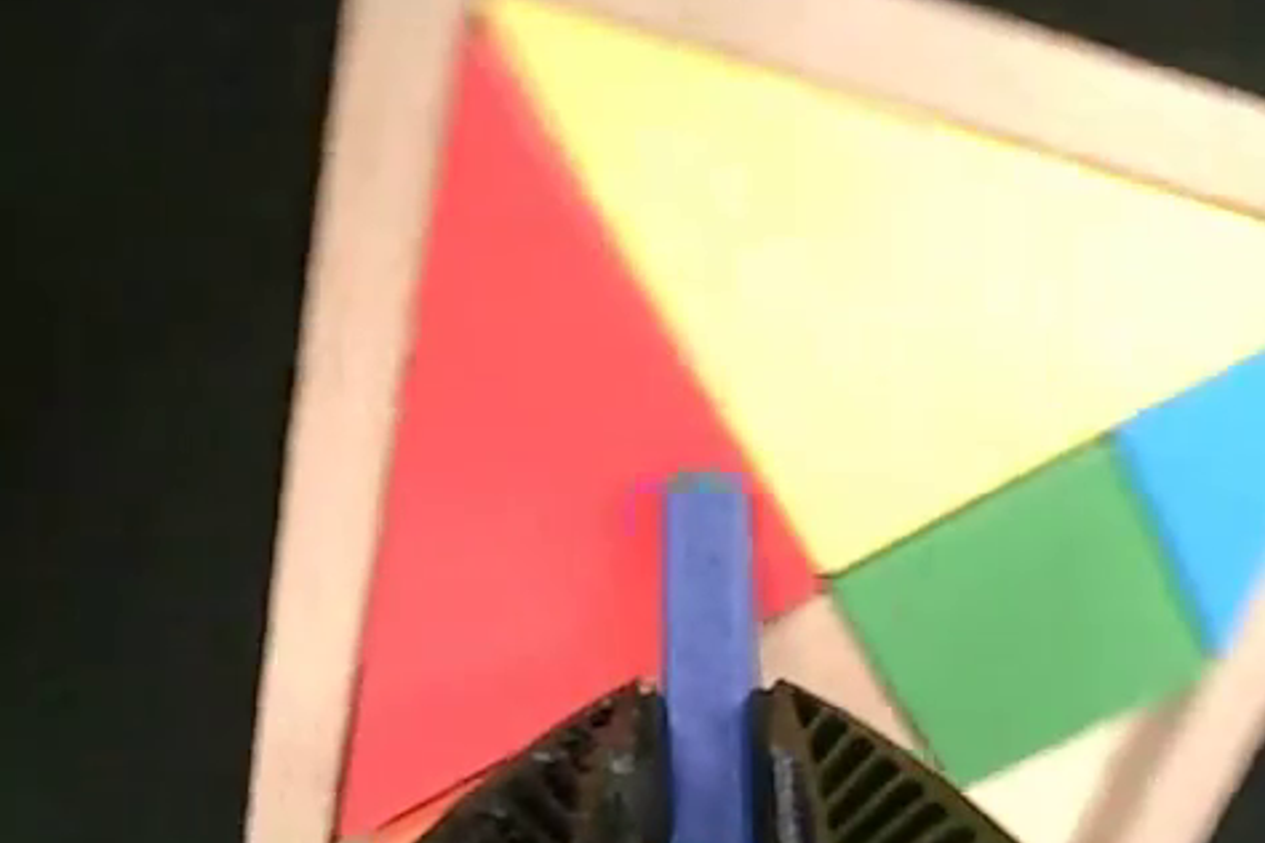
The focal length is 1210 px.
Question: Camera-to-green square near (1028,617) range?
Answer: 15.2 centimeters

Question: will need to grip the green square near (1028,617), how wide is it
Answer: 3.8 centimeters

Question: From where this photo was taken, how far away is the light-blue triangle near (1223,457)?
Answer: 14.6 centimeters

